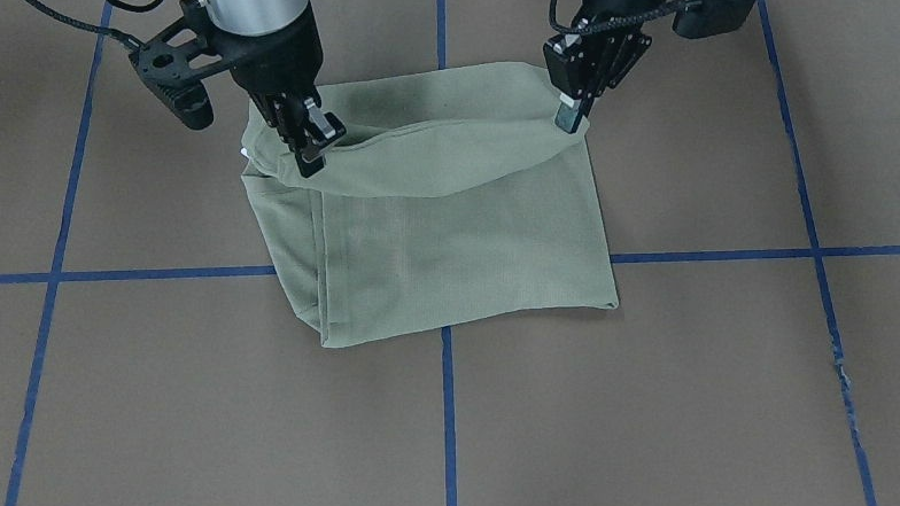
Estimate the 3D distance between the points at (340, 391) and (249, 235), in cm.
19.4
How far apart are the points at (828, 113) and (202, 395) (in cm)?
74.8
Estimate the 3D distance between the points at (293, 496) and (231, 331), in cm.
17.1
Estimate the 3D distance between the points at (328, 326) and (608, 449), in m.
0.300
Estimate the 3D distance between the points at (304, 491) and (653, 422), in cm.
33.9
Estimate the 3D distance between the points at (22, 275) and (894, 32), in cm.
103.1
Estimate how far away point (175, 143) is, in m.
0.877
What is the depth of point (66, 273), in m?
0.813
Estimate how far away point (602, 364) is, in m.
0.796
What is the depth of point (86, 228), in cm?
83.4
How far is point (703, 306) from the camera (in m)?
0.828
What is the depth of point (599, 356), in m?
0.802
